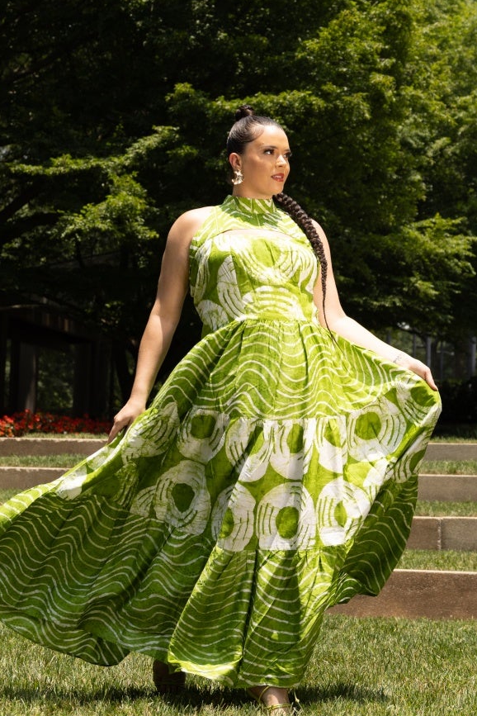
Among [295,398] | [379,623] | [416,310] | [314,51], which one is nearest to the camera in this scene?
[295,398]

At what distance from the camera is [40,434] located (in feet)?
66.4

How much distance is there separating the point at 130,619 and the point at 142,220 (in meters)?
16.6

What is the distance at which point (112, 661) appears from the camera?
5353mm

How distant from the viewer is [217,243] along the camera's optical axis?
5558 millimetres

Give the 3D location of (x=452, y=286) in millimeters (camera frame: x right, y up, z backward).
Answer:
(4872, 1616, -30518)

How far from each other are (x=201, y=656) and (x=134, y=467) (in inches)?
31.6

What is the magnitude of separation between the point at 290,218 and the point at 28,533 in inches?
69.3

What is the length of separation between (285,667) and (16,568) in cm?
119

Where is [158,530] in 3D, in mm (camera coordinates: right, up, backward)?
(-313, -676, -5402)

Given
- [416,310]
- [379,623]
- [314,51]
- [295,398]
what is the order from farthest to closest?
1. [416,310]
2. [314,51]
3. [379,623]
4. [295,398]

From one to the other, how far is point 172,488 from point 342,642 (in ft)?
6.32

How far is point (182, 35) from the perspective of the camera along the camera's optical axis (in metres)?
22.5

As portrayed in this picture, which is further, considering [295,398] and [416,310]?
[416,310]

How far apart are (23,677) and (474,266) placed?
26.5 metres

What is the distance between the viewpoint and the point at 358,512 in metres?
5.33

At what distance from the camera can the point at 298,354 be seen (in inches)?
212

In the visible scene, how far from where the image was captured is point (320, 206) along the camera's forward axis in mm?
24003

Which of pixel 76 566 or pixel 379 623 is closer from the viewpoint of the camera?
pixel 76 566

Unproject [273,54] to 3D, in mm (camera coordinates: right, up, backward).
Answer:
(608, 5279, -23107)

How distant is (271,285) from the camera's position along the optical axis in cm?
550

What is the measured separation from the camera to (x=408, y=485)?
552 centimetres

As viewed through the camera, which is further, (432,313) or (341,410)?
(432,313)
